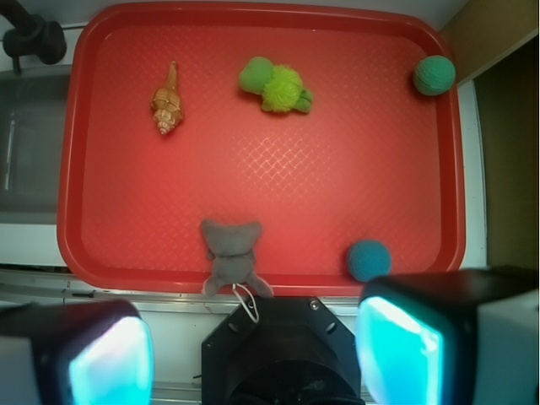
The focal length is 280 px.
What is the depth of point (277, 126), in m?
0.292
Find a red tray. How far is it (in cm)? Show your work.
Pixel: (270, 245)
Edges: (64, 144), (461, 153)
Apparent size = √((461 - 64)² + (153 - 144)²) = 397 px
Real size ≈ 41.4 cm
Distance = focal length × real size / apparent size = 280 × 41.4 / 397 = 29.2 cm
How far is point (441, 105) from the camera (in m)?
0.298
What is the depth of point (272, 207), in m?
0.284
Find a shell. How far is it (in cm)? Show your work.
Pixel: (167, 101)
Edges: (151, 99), (180, 96)
Apparent size = √((180 - 151)² + (99 - 96)²) = 29 px
Real size ≈ 2.7 cm
Distance = focal length × real size / apparent size = 280 × 2.7 / 29 = 26.1 cm
